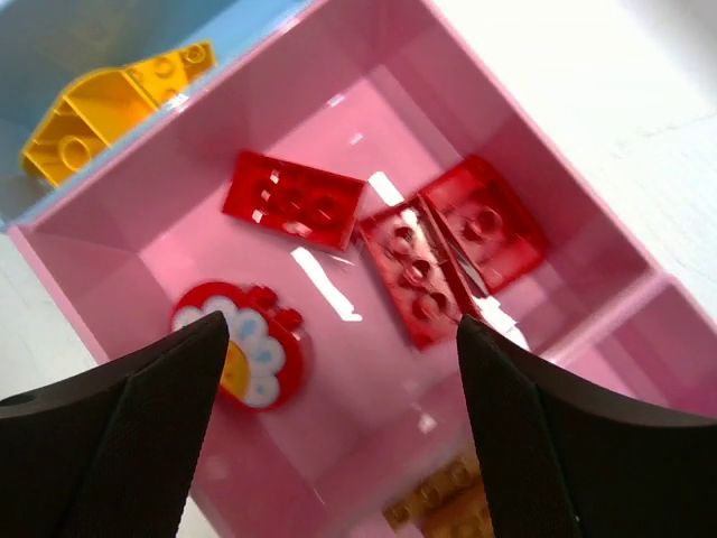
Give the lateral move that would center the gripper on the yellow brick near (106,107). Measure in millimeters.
90 millimeters to the left

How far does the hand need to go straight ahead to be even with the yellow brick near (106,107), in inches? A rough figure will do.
3 inches

